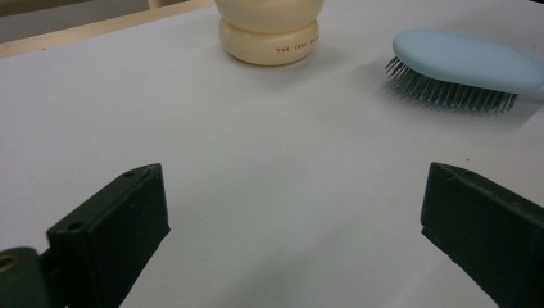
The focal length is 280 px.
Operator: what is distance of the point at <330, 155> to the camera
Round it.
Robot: 8 inches
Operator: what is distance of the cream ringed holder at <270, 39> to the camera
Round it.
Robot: 10 inches
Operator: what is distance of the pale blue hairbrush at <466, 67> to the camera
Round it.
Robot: 8 inches
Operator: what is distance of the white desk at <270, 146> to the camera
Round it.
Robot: 8 inches
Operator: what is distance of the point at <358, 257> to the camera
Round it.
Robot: 6 inches
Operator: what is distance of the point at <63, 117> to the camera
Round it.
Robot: 9 inches
